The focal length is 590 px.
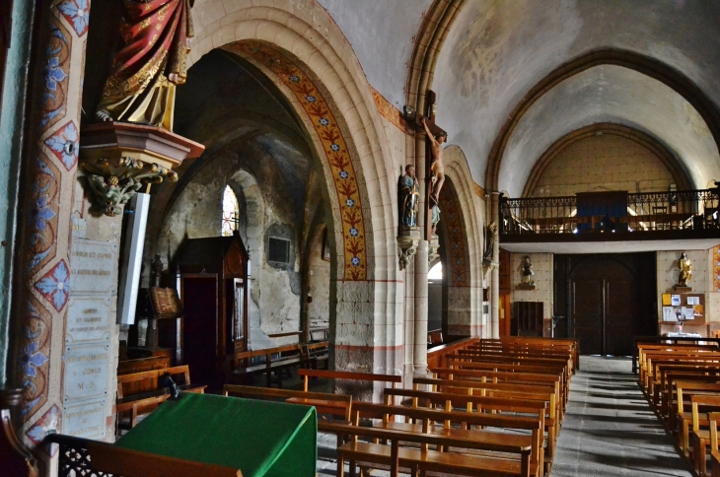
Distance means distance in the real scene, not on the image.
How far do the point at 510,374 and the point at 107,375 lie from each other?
4809mm

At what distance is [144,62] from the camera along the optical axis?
3.49 m

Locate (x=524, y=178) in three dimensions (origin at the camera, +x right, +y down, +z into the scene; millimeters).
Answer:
(5669, -2060, 20391)

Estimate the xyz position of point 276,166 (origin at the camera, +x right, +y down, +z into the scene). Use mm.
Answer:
(-1990, -1731, 14102)

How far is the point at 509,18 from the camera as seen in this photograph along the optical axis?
11.2 m

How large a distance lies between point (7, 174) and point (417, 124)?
677 cm

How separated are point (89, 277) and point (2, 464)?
1.15 m

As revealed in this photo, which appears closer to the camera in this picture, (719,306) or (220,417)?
(220,417)

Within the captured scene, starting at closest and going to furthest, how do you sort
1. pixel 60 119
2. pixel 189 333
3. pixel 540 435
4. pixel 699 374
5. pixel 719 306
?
pixel 60 119 < pixel 540 435 < pixel 699 374 < pixel 189 333 < pixel 719 306

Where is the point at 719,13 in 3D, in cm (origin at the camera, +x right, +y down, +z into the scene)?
(653, -409, 1073)

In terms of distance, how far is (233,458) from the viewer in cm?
231

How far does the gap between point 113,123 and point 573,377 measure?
12.0 metres

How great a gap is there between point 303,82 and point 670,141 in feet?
50.4

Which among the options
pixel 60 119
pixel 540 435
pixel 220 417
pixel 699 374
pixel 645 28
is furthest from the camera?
pixel 645 28

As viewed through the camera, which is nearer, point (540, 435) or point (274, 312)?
point (540, 435)

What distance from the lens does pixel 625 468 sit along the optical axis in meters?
5.90

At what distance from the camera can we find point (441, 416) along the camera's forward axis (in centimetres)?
441

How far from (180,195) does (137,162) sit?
8329mm

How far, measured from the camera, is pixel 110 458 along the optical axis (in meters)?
2.42

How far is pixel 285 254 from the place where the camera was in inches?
575

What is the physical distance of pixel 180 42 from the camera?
12.0 ft

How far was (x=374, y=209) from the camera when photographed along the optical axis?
8.02 m

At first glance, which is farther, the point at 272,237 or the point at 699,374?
the point at 272,237
